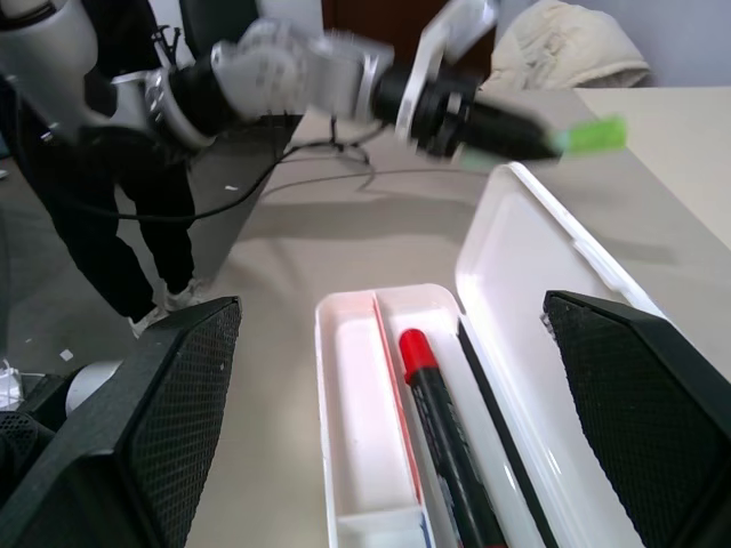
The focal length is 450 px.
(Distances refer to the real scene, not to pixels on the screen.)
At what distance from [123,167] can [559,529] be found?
1.204ft

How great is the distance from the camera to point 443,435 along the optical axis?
223 mm

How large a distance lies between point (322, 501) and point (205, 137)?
296 millimetres

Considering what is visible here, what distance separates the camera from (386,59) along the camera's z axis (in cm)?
31.8

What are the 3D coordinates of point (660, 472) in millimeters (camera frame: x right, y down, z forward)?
(44, 29, 65)

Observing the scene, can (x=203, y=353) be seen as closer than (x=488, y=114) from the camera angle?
Yes

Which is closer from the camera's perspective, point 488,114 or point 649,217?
point 488,114

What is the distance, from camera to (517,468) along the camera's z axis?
215 millimetres

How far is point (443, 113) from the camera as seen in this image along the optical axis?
0.310 m

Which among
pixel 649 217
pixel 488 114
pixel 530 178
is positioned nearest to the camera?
pixel 530 178

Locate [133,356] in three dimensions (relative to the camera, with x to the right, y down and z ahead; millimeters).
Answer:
(-35, 13, 70)

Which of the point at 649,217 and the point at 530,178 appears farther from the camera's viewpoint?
the point at 649,217

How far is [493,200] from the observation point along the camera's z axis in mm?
255

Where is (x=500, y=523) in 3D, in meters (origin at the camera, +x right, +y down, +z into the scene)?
(0.063, 0.110, 0.197)

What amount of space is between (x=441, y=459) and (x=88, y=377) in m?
0.307

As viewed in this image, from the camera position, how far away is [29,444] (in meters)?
0.285

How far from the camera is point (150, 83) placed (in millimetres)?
343

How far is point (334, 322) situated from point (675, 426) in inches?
9.84

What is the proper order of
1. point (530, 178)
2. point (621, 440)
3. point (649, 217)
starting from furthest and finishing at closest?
point (649, 217), point (530, 178), point (621, 440)

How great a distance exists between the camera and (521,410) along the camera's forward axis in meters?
0.225

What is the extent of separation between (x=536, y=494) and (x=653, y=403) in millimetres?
165

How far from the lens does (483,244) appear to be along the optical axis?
0.885ft

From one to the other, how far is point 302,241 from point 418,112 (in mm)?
145
